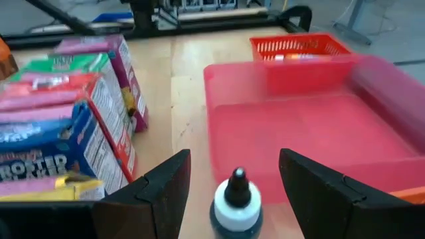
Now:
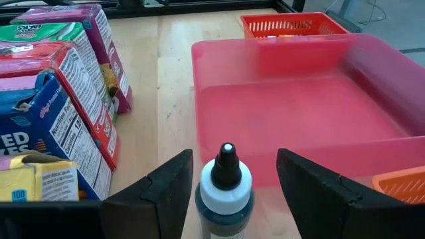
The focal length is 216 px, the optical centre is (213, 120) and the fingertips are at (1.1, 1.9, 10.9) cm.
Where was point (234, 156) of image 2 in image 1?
[245, 180]
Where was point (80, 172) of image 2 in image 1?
[105, 189]
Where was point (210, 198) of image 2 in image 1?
[223, 216]
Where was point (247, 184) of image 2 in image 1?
[256, 204]
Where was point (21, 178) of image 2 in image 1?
[63, 196]
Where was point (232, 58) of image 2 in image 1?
[241, 78]
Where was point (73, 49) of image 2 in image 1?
[101, 78]
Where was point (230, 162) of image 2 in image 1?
[241, 184]
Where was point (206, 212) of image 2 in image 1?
[220, 229]
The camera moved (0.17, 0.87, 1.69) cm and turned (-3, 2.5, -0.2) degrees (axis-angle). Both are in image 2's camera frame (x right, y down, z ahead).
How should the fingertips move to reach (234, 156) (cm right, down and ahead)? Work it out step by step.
In image 1: (245, 180)
Lens distortion: small
With the camera's turn undone = (245, 180) rotated by (3, -2.5, 0.2) degrees = (235, 168)
Parallax in y = 168 - 156 = 12 px
Pixels from centre = 168 - 120 = 48 px
Depth = (focal length * move down - pixels from centre * move ahead) / parallax = (216 * 0.87 - 48 * 1.69) / 12 = (187.92 - 81.12) / 12 = 106.8 / 12 = 8.9 cm
Right of the camera = (x - centre x) * depth / focal length = (234 - 213) * 8.9 / 216 = 0.9 cm
Down from the camera = (y - centre y) * depth / focal length = (156 - 120) * 8.9 / 216 = 1.5 cm
From the fingertips = (right, down, depth) - fingertips = (0.9, 1.5, 8.9) - (1.1, 1.9, 10.9) = (-0.2, -0.4, -2.0) cm
Would the fingertips close on that exact spot? maybe
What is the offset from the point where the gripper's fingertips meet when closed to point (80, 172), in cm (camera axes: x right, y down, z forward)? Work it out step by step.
In image 1: (105, 189)
Lens distortion: small
With the camera's turn undone = (105, 189) rotated by (3, -2.5, 0.2) degrees = (95, 178)
Parallax in x = 95 - 80 = 15 px
Pixels from centre = 95 - 213 = -118 px
Depth = (focal length * move right - pixels from centre * move ahead) / parallax = (216 * 0.17 - (-118) * 1.69) / 15 = (36.72 - (-199.42)) / 15 = 236.14 / 15 = 15.7 cm
Right of the camera ~ -9.8 cm
Down from the camera ~ 3.9 cm
From the fingertips = (right, down, depth) - fingertips = (-9.8, 3.9, 15.7) - (1.1, 1.9, 10.9) = (-10.9, 2.0, 4.8) cm
Would the fingertips close on that exact spot? no
